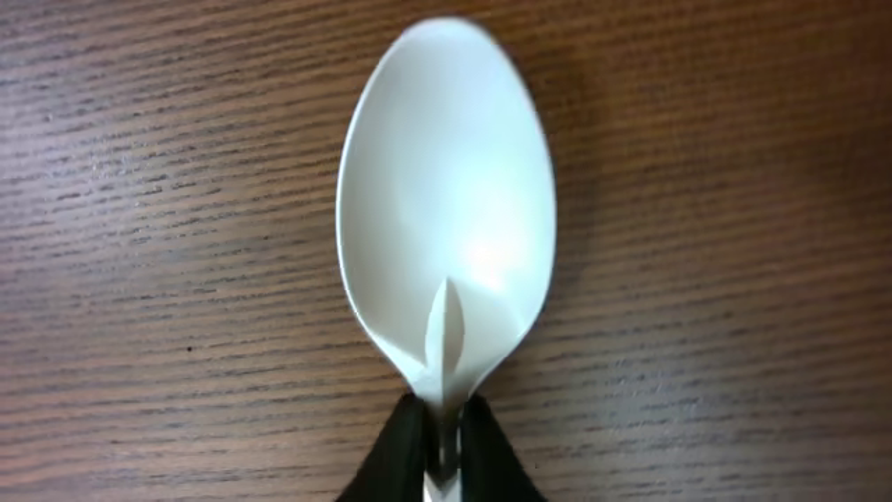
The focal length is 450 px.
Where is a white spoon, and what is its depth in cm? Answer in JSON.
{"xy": [446, 209], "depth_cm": 8.3}
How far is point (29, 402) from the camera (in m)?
0.10
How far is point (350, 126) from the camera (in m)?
0.08
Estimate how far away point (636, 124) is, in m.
0.08
